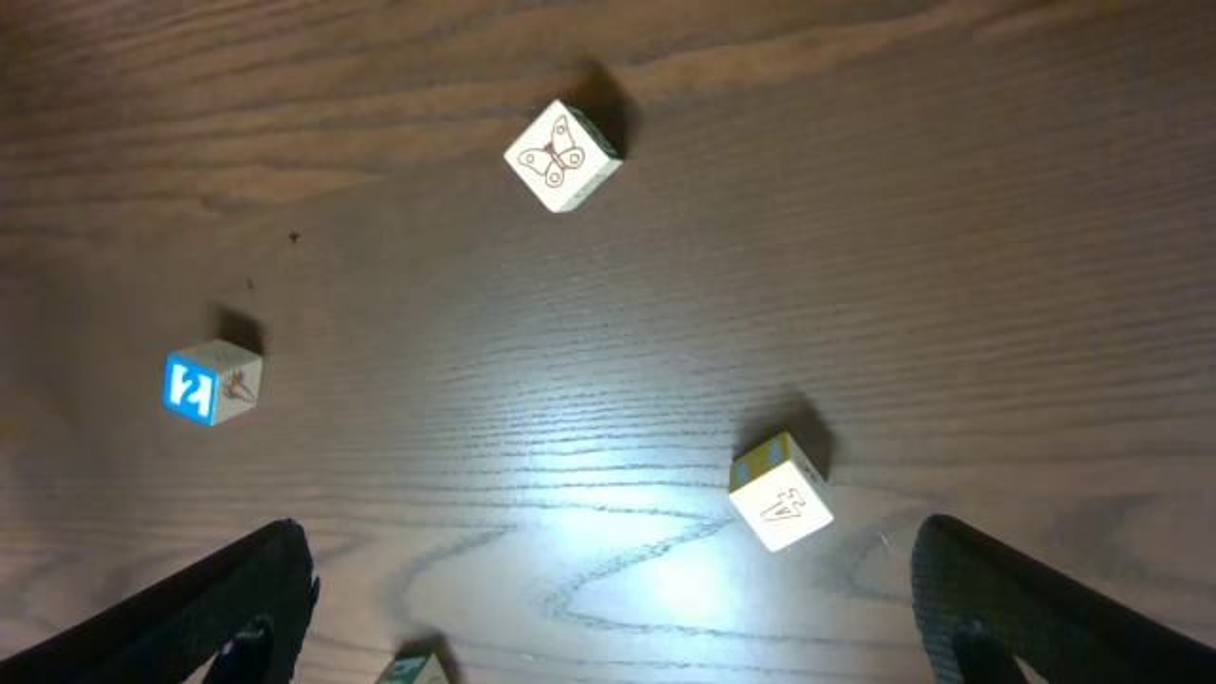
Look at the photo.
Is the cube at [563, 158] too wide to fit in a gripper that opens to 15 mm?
Yes.
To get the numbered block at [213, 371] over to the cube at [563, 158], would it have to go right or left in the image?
Right.
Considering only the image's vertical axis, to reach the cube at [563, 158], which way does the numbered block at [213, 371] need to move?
Up.
